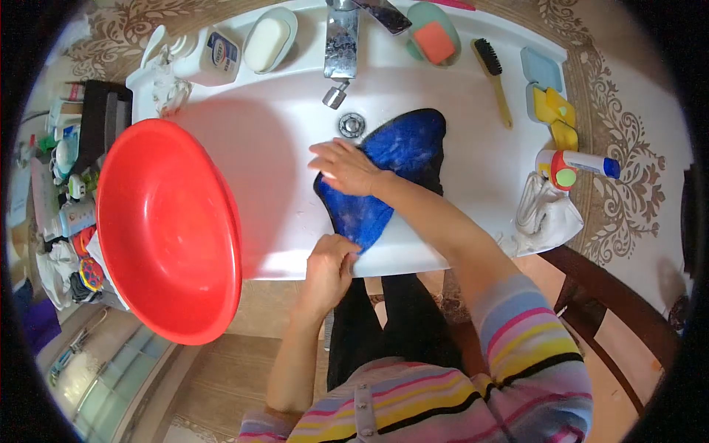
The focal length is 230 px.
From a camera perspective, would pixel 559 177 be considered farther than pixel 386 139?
No

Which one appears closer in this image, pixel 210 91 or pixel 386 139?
pixel 210 91

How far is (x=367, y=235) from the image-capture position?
39.7 centimetres

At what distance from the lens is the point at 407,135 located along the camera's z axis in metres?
0.470

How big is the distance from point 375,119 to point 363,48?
0.180 meters

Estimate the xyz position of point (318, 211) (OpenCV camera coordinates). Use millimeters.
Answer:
(-68, -19, 445)

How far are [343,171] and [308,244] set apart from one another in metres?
0.154

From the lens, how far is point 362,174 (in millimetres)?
426

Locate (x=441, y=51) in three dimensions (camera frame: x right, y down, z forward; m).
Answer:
(0.135, -0.260, 0.255)

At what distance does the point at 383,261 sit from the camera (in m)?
0.390

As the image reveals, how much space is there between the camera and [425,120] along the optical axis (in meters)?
0.455

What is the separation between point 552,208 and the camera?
11.16 inches

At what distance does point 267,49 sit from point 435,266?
44.8 centimetres

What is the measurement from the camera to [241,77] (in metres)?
0.311

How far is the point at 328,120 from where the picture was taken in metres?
0.470

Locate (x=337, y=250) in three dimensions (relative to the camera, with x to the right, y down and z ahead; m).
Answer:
(-0.023, 0.041, 0.323)

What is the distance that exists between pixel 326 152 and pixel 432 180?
23.2 centimetres

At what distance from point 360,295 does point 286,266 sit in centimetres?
49.4

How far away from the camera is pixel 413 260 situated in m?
0.387

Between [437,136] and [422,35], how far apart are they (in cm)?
24.6
